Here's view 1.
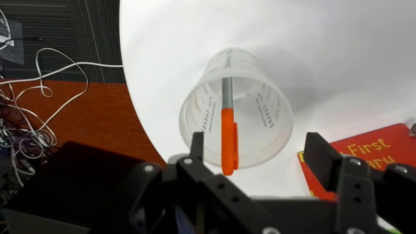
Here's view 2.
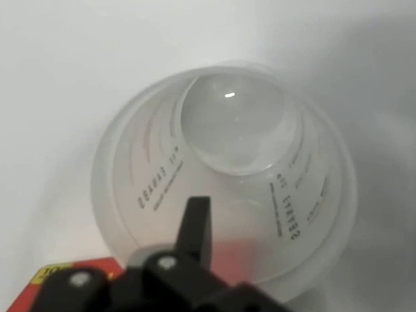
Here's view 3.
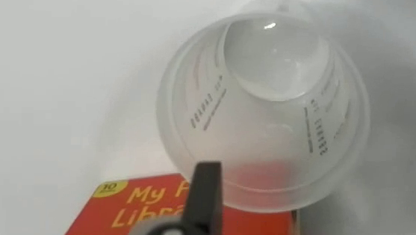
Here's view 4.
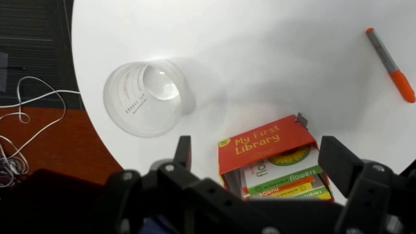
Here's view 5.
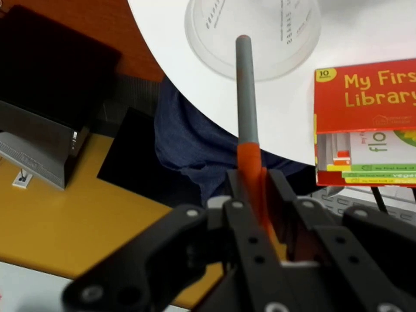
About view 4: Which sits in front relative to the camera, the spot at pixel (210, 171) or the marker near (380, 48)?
the marker near (380, 48)
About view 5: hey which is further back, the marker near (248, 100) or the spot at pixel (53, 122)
the spot at pixel (53, 122)
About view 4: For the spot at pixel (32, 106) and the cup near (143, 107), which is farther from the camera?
the spot at pixel (32, 106)
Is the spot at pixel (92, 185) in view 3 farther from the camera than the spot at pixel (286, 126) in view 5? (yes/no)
no
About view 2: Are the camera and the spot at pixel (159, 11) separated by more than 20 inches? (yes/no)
no
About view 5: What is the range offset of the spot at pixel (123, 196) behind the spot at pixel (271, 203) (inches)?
approx. 56.5 inches
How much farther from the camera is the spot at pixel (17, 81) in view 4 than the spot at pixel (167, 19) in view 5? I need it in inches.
29.6 inches
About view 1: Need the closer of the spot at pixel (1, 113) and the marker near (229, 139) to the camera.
the marker near (229, 139)
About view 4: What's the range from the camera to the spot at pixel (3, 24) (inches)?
approx. 40.2 inches
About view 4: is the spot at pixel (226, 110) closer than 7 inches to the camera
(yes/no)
no
